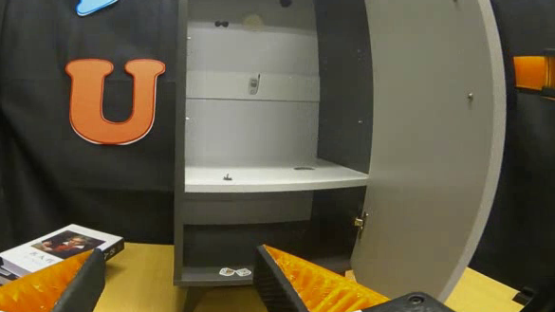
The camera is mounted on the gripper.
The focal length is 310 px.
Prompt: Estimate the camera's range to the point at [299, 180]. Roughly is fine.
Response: 505mm

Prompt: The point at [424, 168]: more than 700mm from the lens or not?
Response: No

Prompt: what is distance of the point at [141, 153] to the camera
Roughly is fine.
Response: 794mm

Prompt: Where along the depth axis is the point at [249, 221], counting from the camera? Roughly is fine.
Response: 748mm

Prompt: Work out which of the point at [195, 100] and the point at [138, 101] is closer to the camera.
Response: The point at [195, 100]

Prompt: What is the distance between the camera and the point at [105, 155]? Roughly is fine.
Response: 764mm

